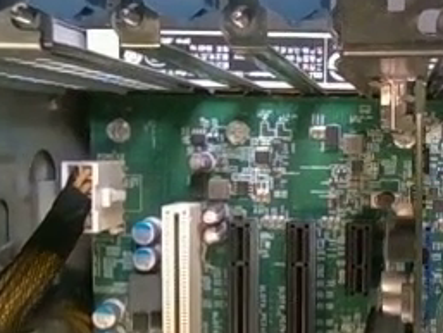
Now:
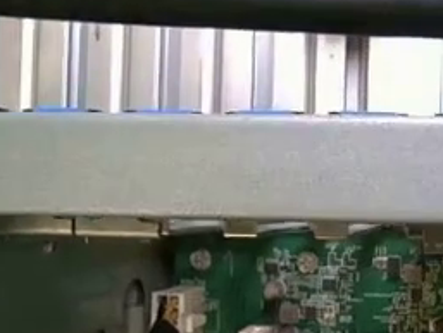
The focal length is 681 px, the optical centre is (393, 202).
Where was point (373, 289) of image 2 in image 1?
[310, 161]
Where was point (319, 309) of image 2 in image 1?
[252, 184]
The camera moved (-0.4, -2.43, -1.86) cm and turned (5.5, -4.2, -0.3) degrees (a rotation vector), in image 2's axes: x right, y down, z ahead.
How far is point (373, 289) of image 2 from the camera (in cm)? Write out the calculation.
In image 1: (310, 161)
Lens distortion: small
Without the rotation = (310, 161) rotated by (-5.5, 4.2, 0.3) degrees = (360, 226)
Disparity in y = 226 − 289 = -63 px
Pixels from centre = 226 − 202 = 24 px
Depth = (focal length × move down − pixels from centre × move ahead) / disparity = (681 × (-2.43) − 24 × (-1.86)) / (-63) = (-1654.83 − (-44.64)) / (-63) = -1610.19 / (-63) = 25.6 cm
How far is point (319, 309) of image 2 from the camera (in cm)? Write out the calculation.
In image 1: (252, 184)
Lens distortion: small
Without the rotation = (252, 184) rotated by (-5.5, 4.2, 0.3) degrees = (303, 249)
Disparity in y = 249 − 309 = -60 px
Pixels from centre = 249 − 202 = 47 px
Depth = (focal length × move down − pixels from centre × move ahead) / disparity = (681 × (-2.43) − 47 × (-1.86)) / (-60) = (-1654.83 − (-87.42)) / (-60) = -1567.41 / (-60) = 26.1 cm
